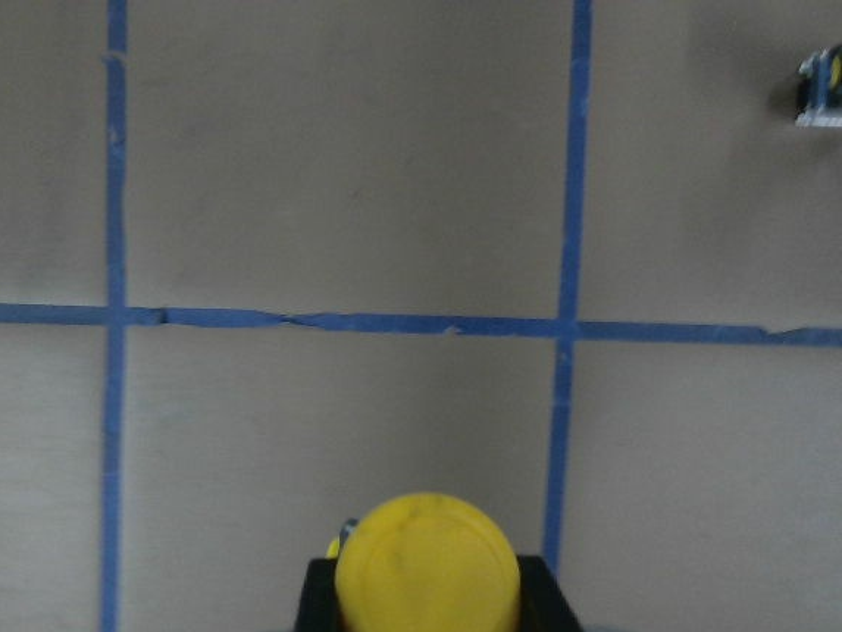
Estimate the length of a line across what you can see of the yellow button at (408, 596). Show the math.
Actual size ~ 3.7 cm
Edges: (338, 596), (517, 596)
Apparent size = 517 - 338 = 179 px
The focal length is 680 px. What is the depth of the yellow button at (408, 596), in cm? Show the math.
Distance = focal length * actual size / apparent size = 680 * 3.7 / 179 = 14.1 cm
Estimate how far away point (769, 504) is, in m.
0.368
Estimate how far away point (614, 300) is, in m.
0.359
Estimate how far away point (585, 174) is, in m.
0.353
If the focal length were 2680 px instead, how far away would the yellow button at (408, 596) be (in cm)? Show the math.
Distance = focal length * actual size / apparent size = 2680 * 3.7 / 179 = 55.4 cm
